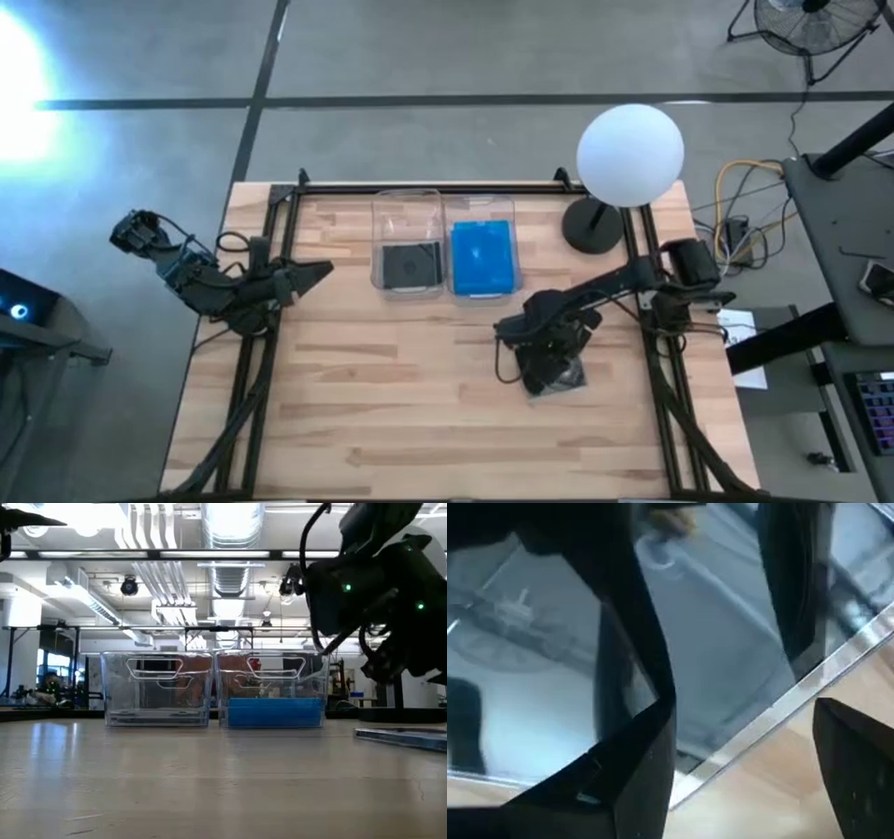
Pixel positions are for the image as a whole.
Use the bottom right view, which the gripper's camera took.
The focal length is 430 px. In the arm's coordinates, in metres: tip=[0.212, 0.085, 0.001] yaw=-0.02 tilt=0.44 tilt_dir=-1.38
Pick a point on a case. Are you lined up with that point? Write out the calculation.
Case: at (730, 586)
Where the gripper would land: (743, 659)
Error right in the picture ~ -0.005 m
Error up in the picture ~ 0.027 m
Picture right, in the arm's axes = (cos(yaw), sin(yaw)) = (cos(-0.02), sin(-0.02)) = (1.000, -0.020)
Picture up, in the arm's axes = (-sin(yaw), cos(yaw)) = (0.020, 1.000)
Move = error right * picture right + error up * picture up = -0.005 * (1.000, -0.020) + 0.027 * (0.020, 1.000) = (-0.004, 0.027) m
Target = tip + move = (0.212, 0.085) + (-0.004, 0.027) = (0.208, 0.112) m
Length of the move = sqrt((-0.004)**2 + 0.027**2) = 0.027 m
Lined up (within 0.02 m)? 0.027 >= 0.02, so no
